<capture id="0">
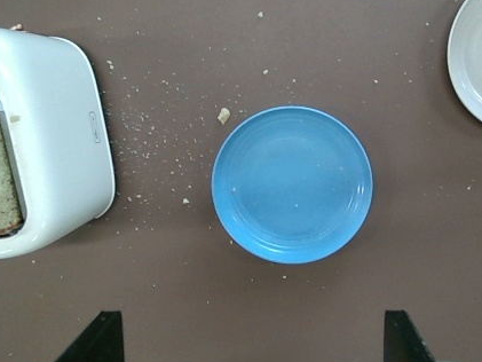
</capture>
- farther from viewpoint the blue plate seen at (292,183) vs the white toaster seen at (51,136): the blue plate
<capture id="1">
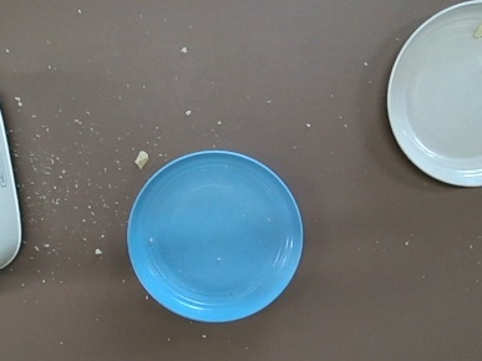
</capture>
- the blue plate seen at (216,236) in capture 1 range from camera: 57 cm
